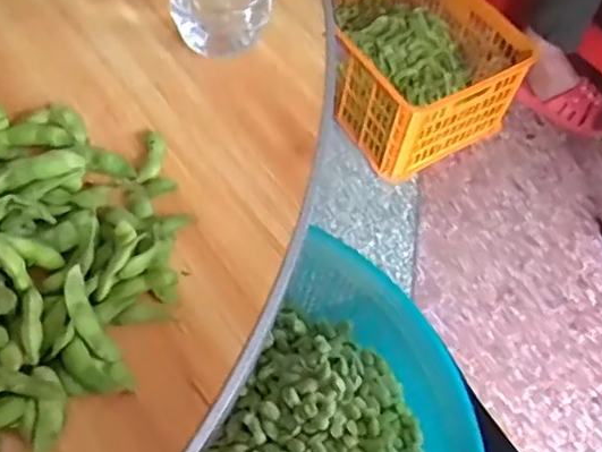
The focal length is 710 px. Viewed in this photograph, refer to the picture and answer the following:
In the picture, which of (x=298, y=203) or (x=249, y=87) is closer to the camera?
(x=298, y=203)

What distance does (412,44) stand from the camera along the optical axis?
4.629ft

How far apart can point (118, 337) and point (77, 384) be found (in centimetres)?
3.1

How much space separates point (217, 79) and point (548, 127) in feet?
4.006

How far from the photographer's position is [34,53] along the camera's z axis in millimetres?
465

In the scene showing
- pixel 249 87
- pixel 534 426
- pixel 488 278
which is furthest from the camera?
pixel 488 278

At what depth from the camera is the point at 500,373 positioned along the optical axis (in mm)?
1200

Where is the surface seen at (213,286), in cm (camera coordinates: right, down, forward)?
(-4.8, 3.3, 38.8)

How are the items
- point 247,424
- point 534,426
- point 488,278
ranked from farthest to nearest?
1. point 488,278
2. point 534,426
3. point 247,424

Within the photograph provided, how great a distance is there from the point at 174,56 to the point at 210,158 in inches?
3.53

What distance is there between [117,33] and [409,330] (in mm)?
302

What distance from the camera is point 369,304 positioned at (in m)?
0.561

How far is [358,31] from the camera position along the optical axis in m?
1.489

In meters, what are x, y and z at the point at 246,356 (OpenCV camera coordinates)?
(-0.029, 0.069, 0.372)

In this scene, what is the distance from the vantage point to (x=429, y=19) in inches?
57.71

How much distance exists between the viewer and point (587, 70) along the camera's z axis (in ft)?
4.967

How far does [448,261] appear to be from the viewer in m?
1.318

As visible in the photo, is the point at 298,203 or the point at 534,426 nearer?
the point at 298,203

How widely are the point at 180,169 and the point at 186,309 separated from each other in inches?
3.73

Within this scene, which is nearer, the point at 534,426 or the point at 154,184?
the point at 154,184

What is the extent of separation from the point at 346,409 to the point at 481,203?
0.940 metres

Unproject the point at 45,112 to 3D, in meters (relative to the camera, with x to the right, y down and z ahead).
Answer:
(-0.158, -0.070, 0.433)

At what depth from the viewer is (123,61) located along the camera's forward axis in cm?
46.9
